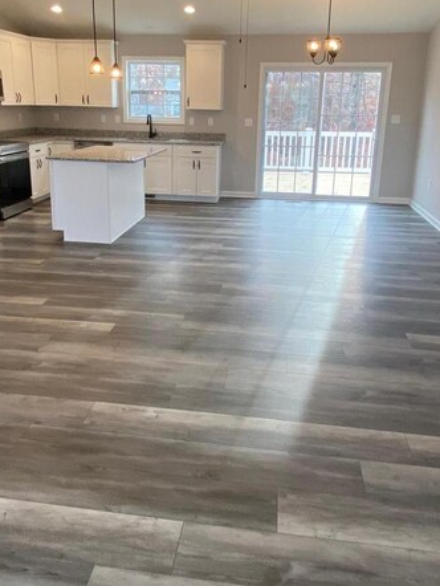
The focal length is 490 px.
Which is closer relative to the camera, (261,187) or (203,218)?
(203,218)

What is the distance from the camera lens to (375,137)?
7.47m

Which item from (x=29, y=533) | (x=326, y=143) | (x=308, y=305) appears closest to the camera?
(x=29, y=533)

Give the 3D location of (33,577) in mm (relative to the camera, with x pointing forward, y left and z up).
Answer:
(1684, 603, -896)

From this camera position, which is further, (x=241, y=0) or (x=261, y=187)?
(x=261, y=187)

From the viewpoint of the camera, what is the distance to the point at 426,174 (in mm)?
6814

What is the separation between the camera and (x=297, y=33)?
22.8 feet

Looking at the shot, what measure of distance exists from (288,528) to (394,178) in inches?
267

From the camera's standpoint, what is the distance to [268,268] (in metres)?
4.59

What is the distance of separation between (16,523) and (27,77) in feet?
21.9

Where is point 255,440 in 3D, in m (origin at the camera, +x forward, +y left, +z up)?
(2.33, -0.16, -0.65)

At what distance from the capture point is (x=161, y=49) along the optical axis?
732 centimetres

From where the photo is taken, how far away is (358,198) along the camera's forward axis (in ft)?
25.7

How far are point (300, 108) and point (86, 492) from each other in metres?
6.87

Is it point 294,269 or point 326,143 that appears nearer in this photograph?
point 294,269

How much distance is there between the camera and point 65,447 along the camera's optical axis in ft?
7.38

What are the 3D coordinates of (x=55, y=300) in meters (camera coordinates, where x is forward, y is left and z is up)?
(3.75, 1.28, -0.03)

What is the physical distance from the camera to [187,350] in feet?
10.1

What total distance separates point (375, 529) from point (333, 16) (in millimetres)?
6611

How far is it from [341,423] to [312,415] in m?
0.14

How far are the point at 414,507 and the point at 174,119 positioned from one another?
22.7 ft

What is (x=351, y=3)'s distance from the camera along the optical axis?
5.99m

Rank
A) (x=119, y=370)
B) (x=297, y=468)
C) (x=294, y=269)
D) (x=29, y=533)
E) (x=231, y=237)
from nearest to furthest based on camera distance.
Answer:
(x=29, y=533)
(x=297, y=468)
(x=119, y=370)
(x=294, y=269)
(x=231, y=237)
